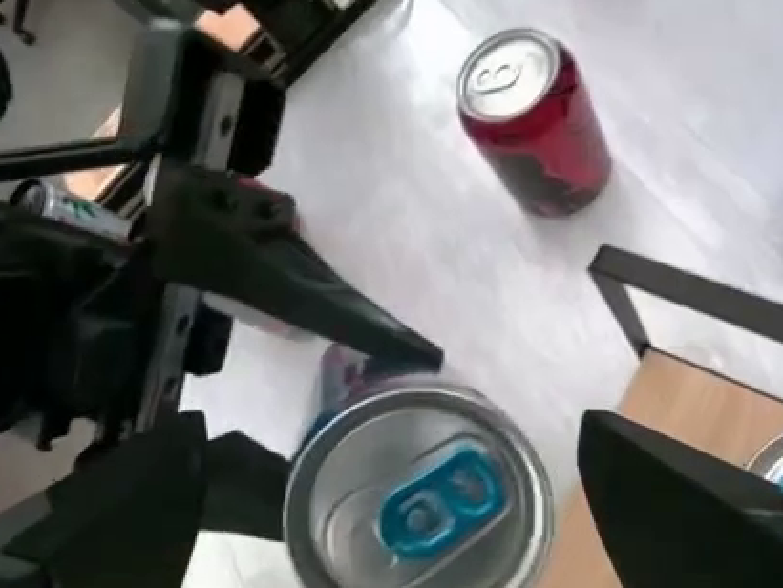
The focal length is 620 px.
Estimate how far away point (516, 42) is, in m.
0.31
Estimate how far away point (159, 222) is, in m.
0.16
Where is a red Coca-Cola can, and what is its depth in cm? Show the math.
Pixel: (529, 123)
Opposite edges: (479, 144), (589, 102)
Span in the image = sqrt((589 - 479)**2 + (144 - 102)**2) = 118 px
Physical span ~ 6.0 cm
Distance = focal length * physical span / span in the image = 620 * 6.0 / 118 = 31.5 cm
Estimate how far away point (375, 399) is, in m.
0.12
